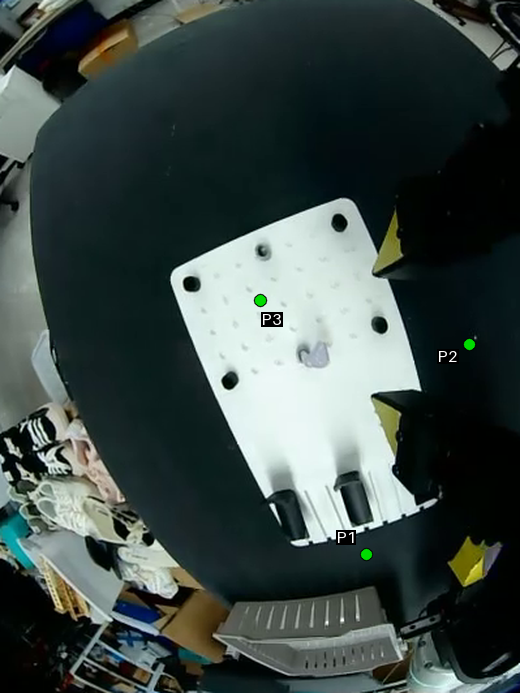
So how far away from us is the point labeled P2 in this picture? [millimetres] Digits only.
186
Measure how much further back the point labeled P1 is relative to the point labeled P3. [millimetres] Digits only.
33
